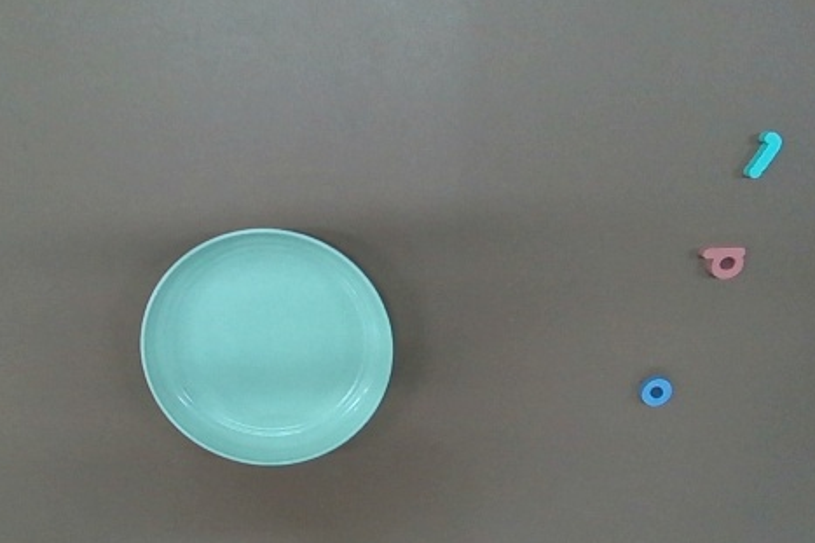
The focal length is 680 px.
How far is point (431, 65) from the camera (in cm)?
47.9
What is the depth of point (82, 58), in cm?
48.0
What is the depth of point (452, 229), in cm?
52.1
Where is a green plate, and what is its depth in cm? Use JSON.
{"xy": [266, 334], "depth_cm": 55.0}
